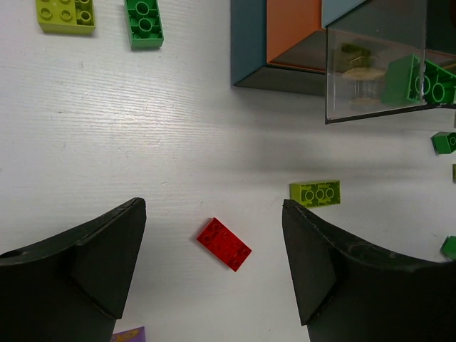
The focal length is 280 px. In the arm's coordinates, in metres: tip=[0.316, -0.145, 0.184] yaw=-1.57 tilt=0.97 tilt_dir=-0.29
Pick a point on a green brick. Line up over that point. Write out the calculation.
Green brick: at (143, 13)
Spot straight below the gripper: (158, 192)
Error right in the picture ≈ -0.021 m
Error up in the picture ≈ 0.185 m
Picture right, in the arm's axes = (cos(yaw), sin(yaw)) = (cos(-1.57), sin(-1.57)) = (0.001, -1.000)
Picture up, in the arm's axes = (-sin(yaw), cos(yaw)) = (1.000, 0.001)
Move = error right × picture right + error up × picture up = -0.021 × (0.001, -1.000) + 0.185 × (1.000, 0.001) = (0.185, 0.021) m
Target = tip + move = (0.316, -0.145) + (0.185, 0.021) = (0.501, -0.124) m
Distance to move = √(0.185² + 0.021²) = 0.186 m
Already lined up (within 0.02 m)? 0.186 ≥ 0.02, so no
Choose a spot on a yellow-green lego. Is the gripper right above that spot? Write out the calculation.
Yellow-green lego: at (72, 17)
Spot straight below the gripper: (158, 192)
Error right in the picture ≈ -0.085 m
Error up in the picture ≈ 0.164 m
Picture right, in the arm's axes = (cos(yaw), sin(yaw)) = (cos(-1.57), sin(-1.57)) = (0.001, -1.000)
Picture up, in the arm's axes = (-sin(yaw), cos(yaw)) = (1.000, 0.001)
Move = error right × picture right + error up × picture up = -0.085 × (0.001, -1.000) + 0.164 × (1.000, 0.001) = (0.164, 0.085) m
Target = tip + move = (0.316, -0.145) + (0.164, 0.085) = (0.480, -0.060) m
Distance to move = √(0.164² + 0.085²) = 0.185 m
Lined up (within 0.02 m)? 0.185 ≥ 0.02, so no
